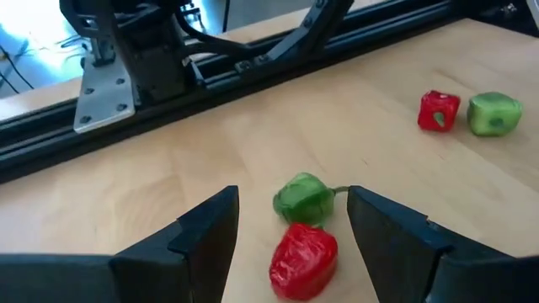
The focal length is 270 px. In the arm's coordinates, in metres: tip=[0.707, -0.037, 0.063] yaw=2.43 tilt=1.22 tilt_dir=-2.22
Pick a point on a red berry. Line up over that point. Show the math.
Red berry: at (304, 261)
Spot straight below the gripper: (302, 233)
Gap right in the picture ≈ -0.001 m
Gap up in the picture ≈ -0.013 m
Picture right, in the arm's axes = (cos(yaw), sin(yaw)) = (cos(2.43), sin(2.43)) = (-0.757, 0.653)
Picture up, in the arm's axes = (-sin(yaw), cos(yaw)) = (-0.653, -0.757)
Move = gap right × picture right + gap up × picture up = -0.001 × (-0.757, 0.653) + (-0.013) × (-0.653, -0.757) = (0.009, 0.009) m
New position = tip + move = (0.707, -0.037) + (0.009, 0.009) = (0.716, -0.028) m
Distance to move = √(0.009² + 0.009²) = 0.013 m
Lined up already (within 0.02 m)? 0.013 < 0.02, so yes
